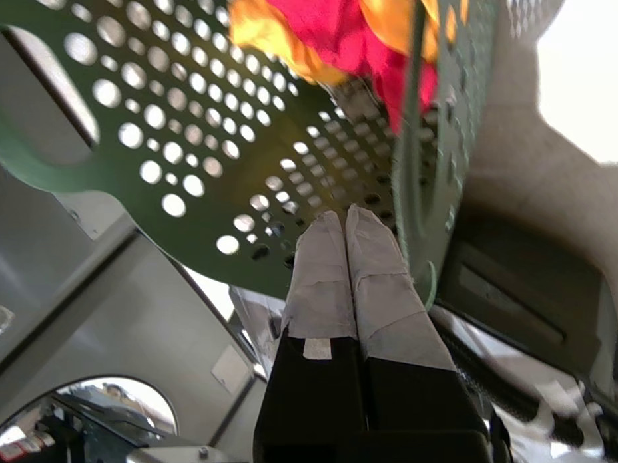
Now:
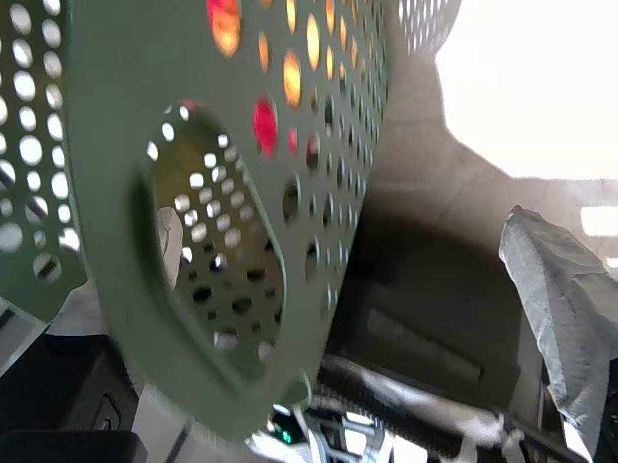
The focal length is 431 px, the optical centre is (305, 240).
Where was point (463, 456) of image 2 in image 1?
[540, 421]
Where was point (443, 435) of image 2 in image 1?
[522, 396]
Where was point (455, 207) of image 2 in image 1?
[536, 194]
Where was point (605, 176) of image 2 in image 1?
out of view
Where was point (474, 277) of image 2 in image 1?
[551, 262]
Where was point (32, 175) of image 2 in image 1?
[175, 120]
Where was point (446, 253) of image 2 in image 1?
[523, 240]
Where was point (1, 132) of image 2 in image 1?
[160, 79]
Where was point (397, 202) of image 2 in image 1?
[478, 188]
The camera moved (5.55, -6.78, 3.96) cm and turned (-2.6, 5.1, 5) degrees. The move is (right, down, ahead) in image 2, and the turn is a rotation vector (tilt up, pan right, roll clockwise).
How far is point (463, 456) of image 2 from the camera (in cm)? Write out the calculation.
Same point in image 1: (540, 421)
Lens distortion: small
With the camera's turn undone = (540, 421) rotated by (2.6, -5.1, -5) degrees = (502, 373)
Shift in y = 373 - 456 = -83 px
Pixels from centre = 373 - 240 = 133 px
Depth = (focal length · move down - pixels from centre · move ahead) / shift = (431 · (-6.78) - 133 · 3.96) / (-83) = (-2922.18 - 526.68) / (-83) = -3448.86 / (-83) = 41.6 cm
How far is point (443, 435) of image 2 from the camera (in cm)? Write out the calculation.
Same point in image 1: (522, 396)
Lens distortion: small
With the camera's turn undone = (522, 396) rotated by (2.6, -5.1, -5) degrees = (484, 352)
Shift in y = 352 - 435 = -83 px
Pixels from centre = 352 - 240 = 112 px
Depth = (focal length · move down - pixels from centre · move ahead) / shift = (431 · (-6.78) - 112 · 3.96) / (-83) = (-2922.18 - 443.52) / (-83) = -3365.7 / (-83) = 40.6 cm
